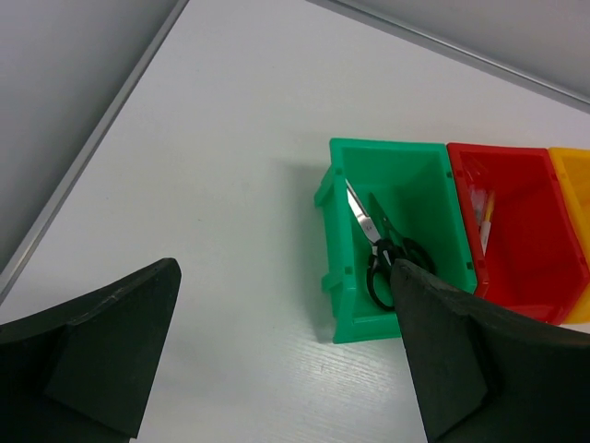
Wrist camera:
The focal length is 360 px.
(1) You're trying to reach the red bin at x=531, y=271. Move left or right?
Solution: The red bin at x=531, y=271? right.
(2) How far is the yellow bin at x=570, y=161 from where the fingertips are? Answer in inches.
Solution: Estimated at 14.9 inches.
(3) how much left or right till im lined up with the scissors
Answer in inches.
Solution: Just about 3.5 inches right.
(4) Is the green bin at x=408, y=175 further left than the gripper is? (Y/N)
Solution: N
